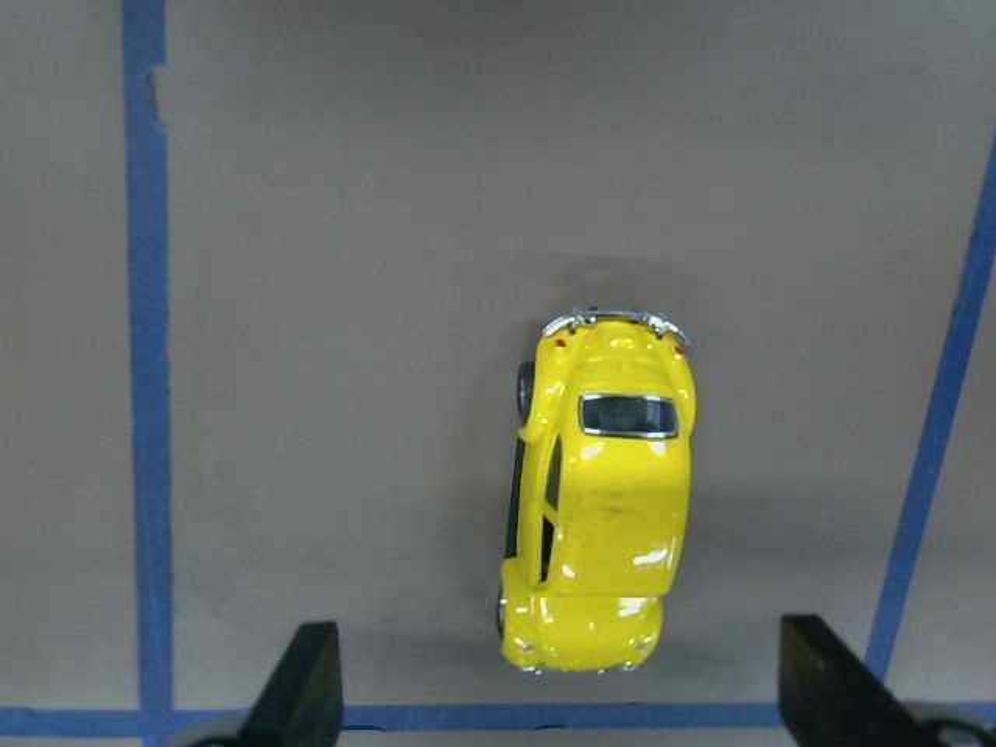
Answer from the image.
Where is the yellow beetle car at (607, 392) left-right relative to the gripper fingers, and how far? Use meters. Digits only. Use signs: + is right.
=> 0.016
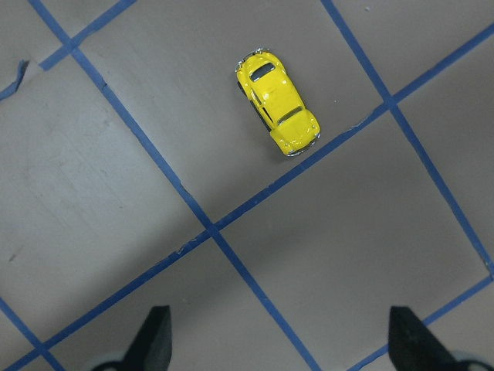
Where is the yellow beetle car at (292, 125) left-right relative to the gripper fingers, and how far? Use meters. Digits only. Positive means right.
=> 0.029
